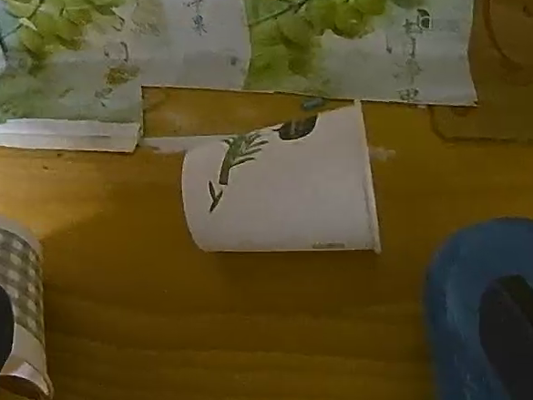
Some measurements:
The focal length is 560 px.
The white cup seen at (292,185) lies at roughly 22.7cm from the camera.
